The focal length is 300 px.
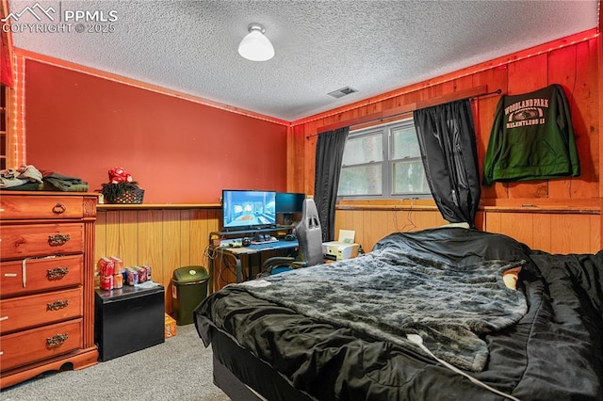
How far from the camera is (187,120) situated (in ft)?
11.0

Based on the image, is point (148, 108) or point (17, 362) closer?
point (17, 362)

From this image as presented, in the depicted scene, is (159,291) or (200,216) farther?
(200,216)

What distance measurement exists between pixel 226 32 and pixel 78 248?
6.22ft

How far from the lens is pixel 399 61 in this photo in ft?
8.62

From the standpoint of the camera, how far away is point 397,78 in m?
2.98

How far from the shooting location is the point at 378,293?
1634 millimetres

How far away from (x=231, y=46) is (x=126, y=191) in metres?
1.55

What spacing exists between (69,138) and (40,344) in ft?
5.42

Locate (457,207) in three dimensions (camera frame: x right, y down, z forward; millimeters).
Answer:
(1413, 64, 2688)

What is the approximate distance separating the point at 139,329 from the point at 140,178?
1.45 m

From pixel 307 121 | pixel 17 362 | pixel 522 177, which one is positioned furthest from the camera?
pixel 307 121

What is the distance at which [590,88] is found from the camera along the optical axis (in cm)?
217

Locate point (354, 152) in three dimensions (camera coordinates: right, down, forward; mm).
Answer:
(694, -620, 3863)

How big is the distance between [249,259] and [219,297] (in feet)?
6.06

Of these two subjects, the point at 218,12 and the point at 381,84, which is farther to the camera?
the point at 381,84

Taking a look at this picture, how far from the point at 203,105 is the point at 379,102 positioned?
6.76 feet

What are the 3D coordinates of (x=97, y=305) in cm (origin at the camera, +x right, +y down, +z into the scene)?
(-158, 82, 230)

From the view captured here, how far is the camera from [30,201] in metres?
1.94

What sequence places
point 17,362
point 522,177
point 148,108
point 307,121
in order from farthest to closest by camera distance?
point 307,121, point 148,108, point 522,177, point 17,362

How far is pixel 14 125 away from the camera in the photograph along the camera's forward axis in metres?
2.33

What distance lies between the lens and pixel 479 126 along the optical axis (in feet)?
8.87

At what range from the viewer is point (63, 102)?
8.45 feet
